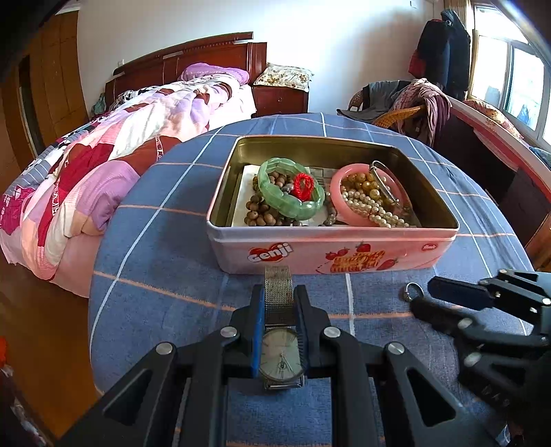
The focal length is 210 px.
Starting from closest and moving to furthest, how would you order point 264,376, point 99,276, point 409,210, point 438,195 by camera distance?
point 264,376 → point 99,276 → point 438,195 → point 409,210

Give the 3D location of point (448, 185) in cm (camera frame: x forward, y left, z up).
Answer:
(24.8, -26.9, 8.1)

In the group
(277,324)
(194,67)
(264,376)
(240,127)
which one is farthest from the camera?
(194,67)

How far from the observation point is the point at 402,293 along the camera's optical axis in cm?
14.0

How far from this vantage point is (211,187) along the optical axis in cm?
22.0

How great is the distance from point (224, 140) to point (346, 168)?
0.196 m

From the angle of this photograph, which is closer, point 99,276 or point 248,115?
point 99,276

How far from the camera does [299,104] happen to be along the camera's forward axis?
1697 millimetres

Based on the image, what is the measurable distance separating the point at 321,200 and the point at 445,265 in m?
0.137

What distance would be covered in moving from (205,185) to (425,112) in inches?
42.67

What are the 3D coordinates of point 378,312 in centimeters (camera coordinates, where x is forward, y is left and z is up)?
(13.1, -7.1, -5.3)

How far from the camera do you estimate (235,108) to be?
1.175m

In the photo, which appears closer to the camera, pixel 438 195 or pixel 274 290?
pixel 274 290

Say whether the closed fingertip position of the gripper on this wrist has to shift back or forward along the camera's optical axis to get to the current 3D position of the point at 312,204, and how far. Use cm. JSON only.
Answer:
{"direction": "forward", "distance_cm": 3.5}

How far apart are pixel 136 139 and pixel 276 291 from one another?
2.394 feet

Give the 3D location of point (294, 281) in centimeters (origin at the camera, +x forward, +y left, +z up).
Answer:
(14.9, -1.2, -3.1)

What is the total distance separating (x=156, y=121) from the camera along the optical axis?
576 millimetres

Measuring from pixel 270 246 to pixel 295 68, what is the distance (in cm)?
219.5

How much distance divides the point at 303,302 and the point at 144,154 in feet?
1.745

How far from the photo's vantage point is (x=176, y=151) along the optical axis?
0.276 meters

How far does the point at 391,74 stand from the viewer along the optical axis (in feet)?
5.169

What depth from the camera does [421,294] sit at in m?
0.138

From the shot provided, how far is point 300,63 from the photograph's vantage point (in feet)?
5.352

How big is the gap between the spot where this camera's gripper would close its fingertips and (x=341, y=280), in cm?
5.1

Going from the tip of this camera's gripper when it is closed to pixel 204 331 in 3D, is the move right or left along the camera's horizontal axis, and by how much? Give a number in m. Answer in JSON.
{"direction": "left", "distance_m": 0.046}

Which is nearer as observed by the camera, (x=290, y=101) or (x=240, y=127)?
(x=240, y=127)

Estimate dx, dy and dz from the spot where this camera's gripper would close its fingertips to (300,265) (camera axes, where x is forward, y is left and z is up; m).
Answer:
(0.014, -0.015, 0.015)
